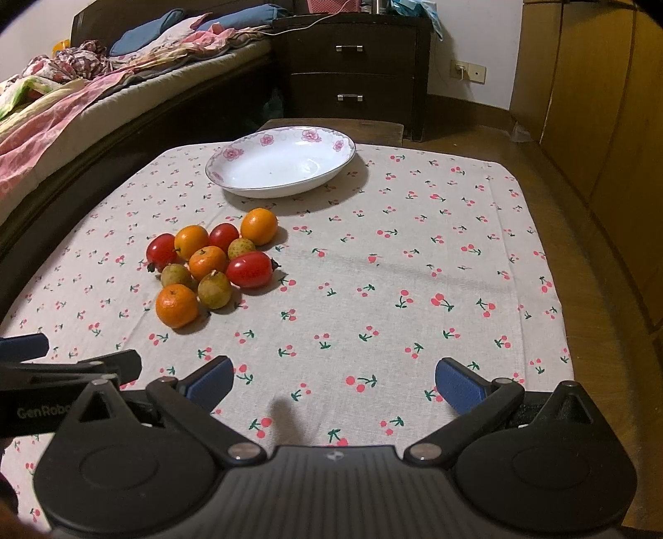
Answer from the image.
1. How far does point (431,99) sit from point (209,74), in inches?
Close to 41.7 in.
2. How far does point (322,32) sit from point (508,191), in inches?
Close to 36.7 in.
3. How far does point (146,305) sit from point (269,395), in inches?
Close to 5.7 in.
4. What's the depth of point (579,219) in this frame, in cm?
It's about 65.8 cm away.
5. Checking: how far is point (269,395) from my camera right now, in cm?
That's 18.9 cm.
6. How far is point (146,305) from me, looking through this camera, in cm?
About 24.0 cm.
